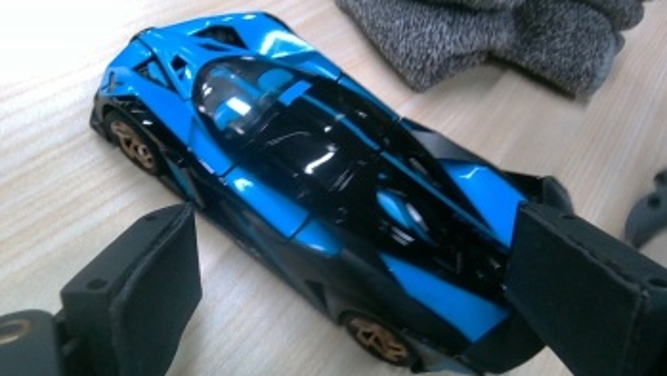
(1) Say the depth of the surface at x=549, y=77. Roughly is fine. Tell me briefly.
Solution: The surface at x=549, y=77 sits about 21 cm away.
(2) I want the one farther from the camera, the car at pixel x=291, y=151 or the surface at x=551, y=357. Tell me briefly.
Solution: The surface at x=551, y=357, it's more distant.
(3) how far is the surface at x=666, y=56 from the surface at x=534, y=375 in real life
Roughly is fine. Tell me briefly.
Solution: The distance is about 25 cm.
